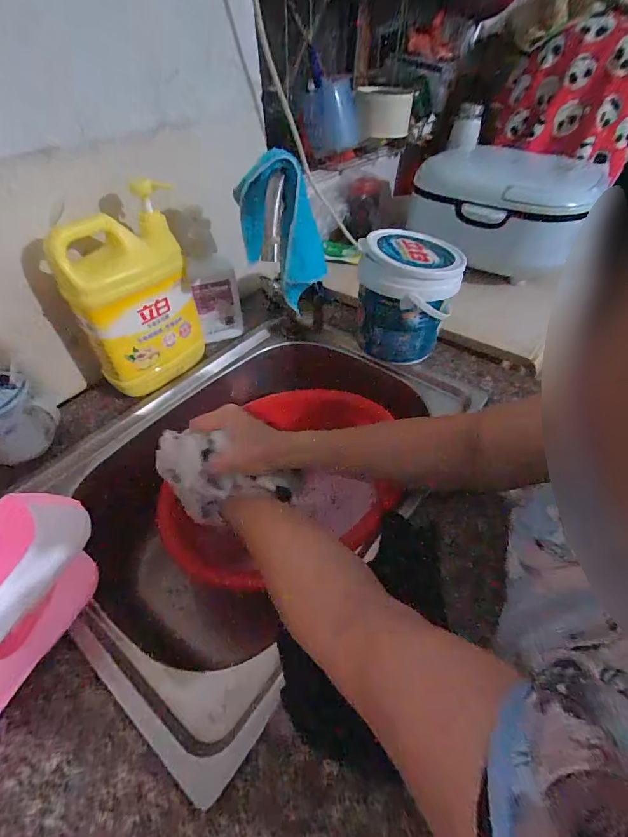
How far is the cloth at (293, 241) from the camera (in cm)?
46.8
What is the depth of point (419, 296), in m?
0.51
